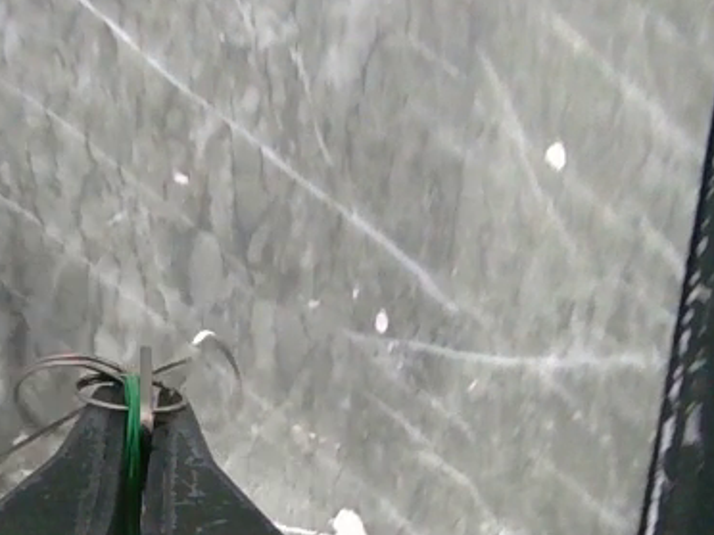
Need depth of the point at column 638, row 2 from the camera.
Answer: 396 mm
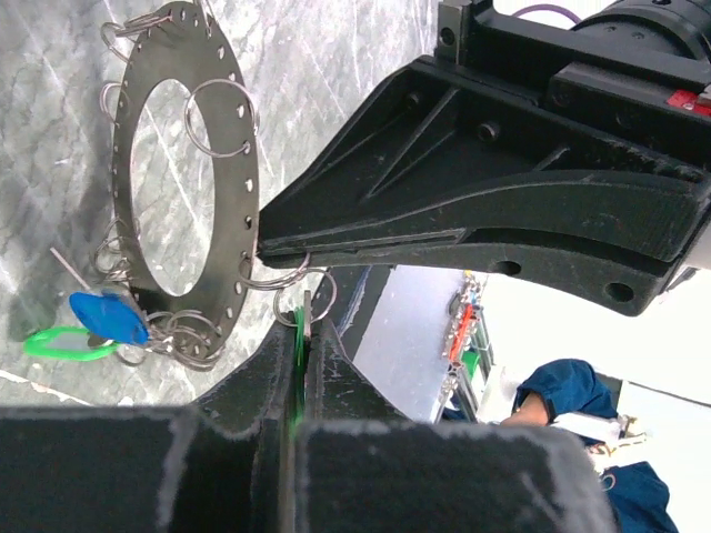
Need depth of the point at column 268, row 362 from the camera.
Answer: 101 mm
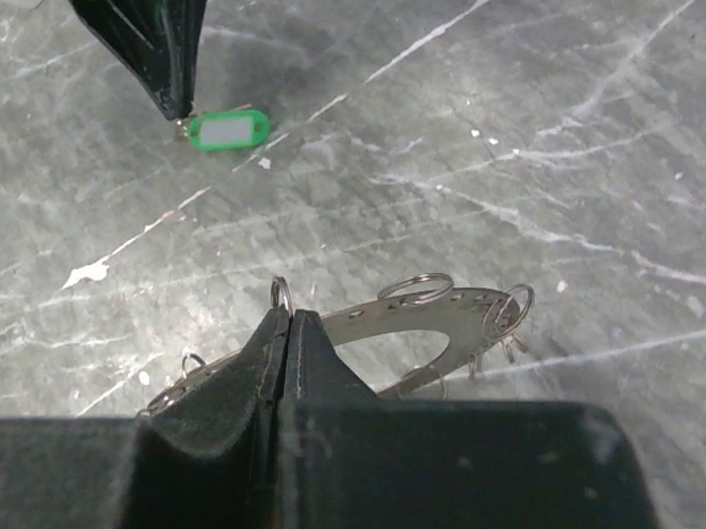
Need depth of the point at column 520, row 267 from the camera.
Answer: 282 mm
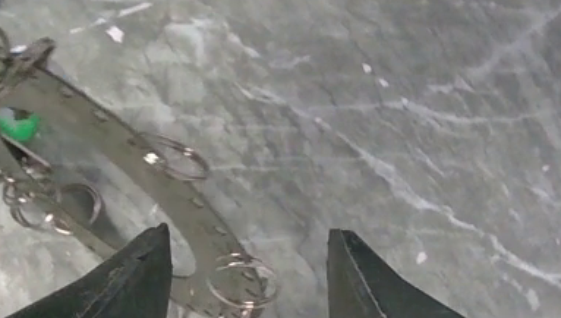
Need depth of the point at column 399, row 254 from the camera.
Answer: 291 mm
